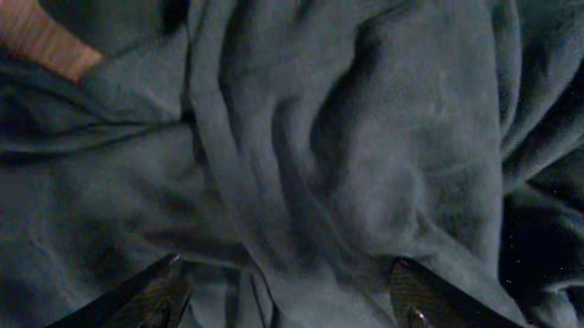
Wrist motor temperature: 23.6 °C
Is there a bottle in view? No, there is no bottle in view.
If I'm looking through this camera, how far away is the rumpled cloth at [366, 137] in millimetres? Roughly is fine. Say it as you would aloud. Ninety-seven millimetres
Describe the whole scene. Dark grey fabric lies in loose folds and creases across nearly the whole view. Two dark gripper tips show at the bottom edge, and a small patch of brown surface is visible in the top left corner. The lighting is dim and the picture is slightly blurry.
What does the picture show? It shows a close view of crumpled dark grey fabric with two dark gripper tips at the bottom edge.
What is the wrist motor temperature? The wrist motor temperature is 23.6 °C.
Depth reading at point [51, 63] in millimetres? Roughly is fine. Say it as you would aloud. One hundred seventeen millimetres
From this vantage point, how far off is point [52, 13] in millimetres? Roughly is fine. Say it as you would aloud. One hundred fourteen millimetres
